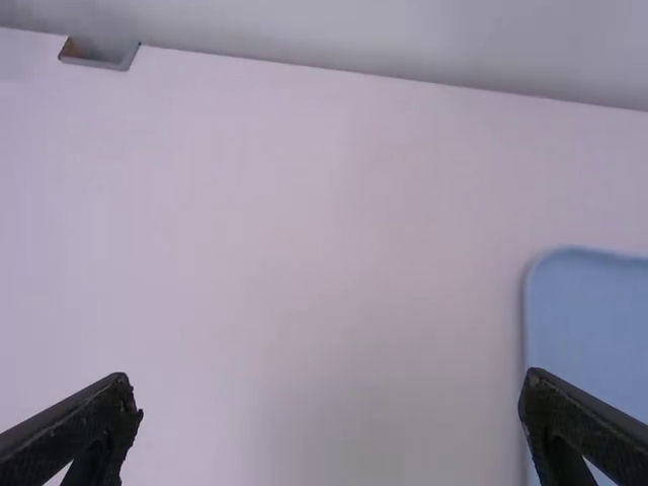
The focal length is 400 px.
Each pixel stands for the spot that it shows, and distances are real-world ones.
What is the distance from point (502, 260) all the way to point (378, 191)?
0.098 m

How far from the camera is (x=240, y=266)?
266 mm

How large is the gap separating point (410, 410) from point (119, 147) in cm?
27.9

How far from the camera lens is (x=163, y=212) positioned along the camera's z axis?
11.09 inches

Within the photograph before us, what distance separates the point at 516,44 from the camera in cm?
31.0

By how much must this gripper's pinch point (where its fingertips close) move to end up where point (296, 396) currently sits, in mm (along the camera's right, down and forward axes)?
(-18, 54, 141)

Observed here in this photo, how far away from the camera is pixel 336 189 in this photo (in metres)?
0.290

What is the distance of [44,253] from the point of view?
26.8cm

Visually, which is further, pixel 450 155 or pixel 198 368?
pixel 450 155

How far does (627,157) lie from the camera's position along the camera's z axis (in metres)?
0.304

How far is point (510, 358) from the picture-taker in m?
0.245

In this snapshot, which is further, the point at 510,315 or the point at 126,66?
the point at 126,66

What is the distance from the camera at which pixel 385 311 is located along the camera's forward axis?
0.256m

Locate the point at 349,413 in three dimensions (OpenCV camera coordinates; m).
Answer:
(0.014, 0.097, 0.232)

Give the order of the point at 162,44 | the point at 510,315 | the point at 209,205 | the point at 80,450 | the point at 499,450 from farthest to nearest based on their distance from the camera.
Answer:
1. the point at 162,44
2. the point at 209,205
3. the point at 510,315
4. the point at 499,450
5. the point at 80,450

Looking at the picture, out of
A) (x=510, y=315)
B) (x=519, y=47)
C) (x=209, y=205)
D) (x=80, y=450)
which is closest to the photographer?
(x=80, y=450)

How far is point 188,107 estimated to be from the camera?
31.8cm

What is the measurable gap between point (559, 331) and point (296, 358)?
167mm

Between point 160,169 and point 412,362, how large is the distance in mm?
225

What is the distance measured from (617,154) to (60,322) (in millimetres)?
417

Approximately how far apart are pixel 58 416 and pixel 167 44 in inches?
14.93

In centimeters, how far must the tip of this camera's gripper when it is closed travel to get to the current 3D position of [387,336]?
16.1

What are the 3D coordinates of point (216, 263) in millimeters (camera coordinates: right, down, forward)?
(-73, 11, 267)

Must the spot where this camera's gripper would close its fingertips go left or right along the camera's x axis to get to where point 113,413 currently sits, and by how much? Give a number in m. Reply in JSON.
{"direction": "left", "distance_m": 0.047}

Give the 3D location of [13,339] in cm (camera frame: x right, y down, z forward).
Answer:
(-19.5, 5.8, 24.6)

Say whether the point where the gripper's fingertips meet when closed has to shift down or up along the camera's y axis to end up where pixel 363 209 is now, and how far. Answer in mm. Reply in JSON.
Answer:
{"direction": "up", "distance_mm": 62}

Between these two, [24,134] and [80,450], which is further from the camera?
[24,134]
